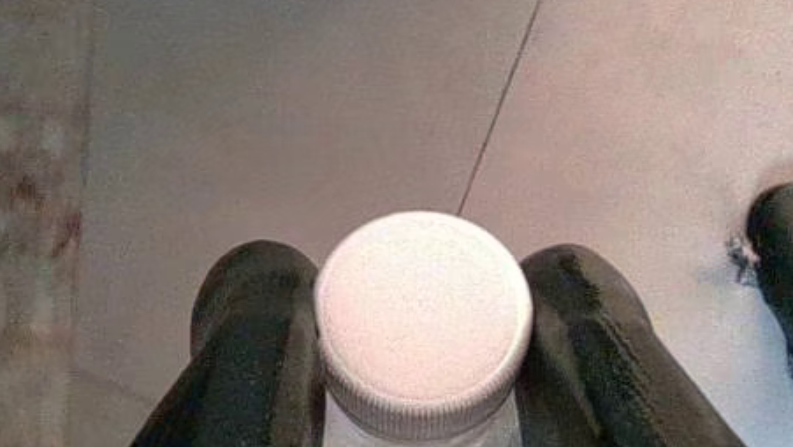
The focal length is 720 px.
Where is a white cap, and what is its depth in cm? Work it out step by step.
Pixel: (421, 294)
Edges: (410, 212), (441, 436)
Apparent size = sqrt((441 - 410)**2 + (436 - 212)**2) = 226 px
Real size ~ 2.8 cm
Distance = focal length * real size / apparent size = 720 * 2.8 / 226 = 8.9 cm
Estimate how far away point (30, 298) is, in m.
0.711
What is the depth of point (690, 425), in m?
0.062
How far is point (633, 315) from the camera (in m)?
0.076
